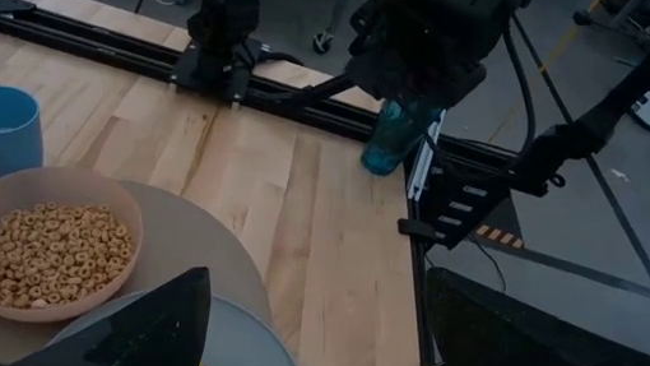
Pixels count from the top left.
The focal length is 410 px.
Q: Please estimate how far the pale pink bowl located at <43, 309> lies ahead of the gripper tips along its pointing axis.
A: 0.222 m
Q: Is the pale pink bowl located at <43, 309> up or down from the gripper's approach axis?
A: down
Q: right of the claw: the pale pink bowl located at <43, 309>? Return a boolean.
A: false
